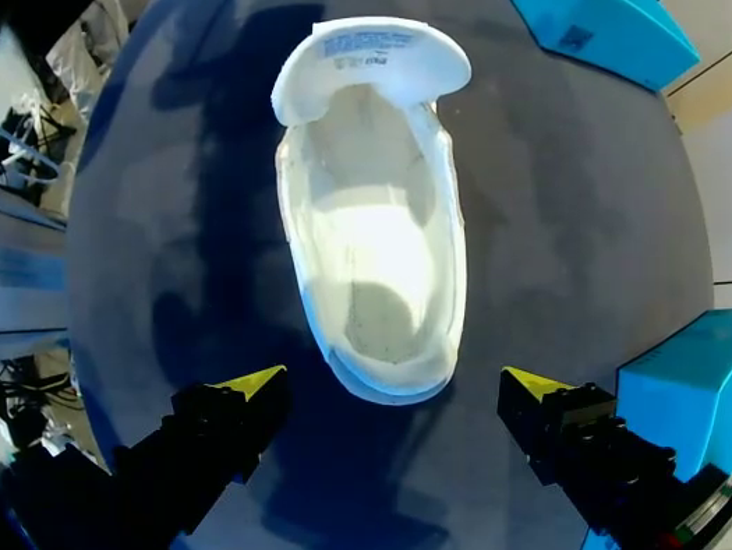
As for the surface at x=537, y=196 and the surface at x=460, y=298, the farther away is the surface at x=537, y=196.
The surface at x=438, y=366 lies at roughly 11 centimeters from the camera.
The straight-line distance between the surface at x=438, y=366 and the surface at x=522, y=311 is 15 centimeters.
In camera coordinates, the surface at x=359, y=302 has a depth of 22 centimeters.
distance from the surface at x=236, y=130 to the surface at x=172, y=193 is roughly 9 centimeters
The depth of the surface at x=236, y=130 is 23 centimeters.
